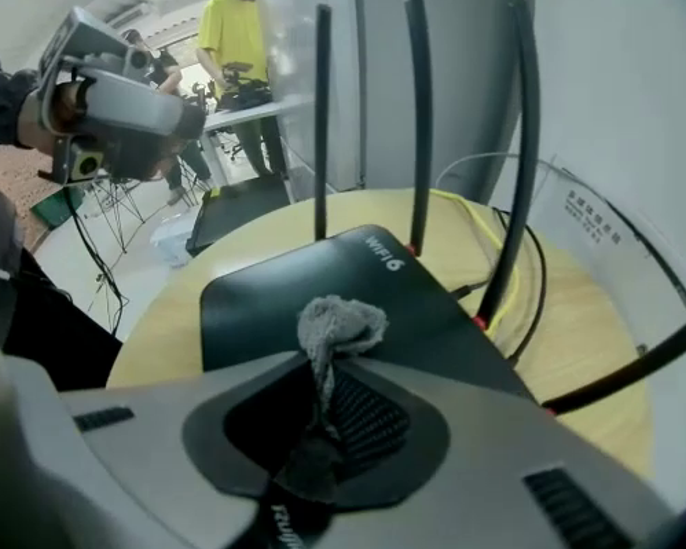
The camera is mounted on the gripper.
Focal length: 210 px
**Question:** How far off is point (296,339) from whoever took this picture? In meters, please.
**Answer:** 0.129 meters.

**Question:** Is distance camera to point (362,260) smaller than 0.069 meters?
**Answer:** No.

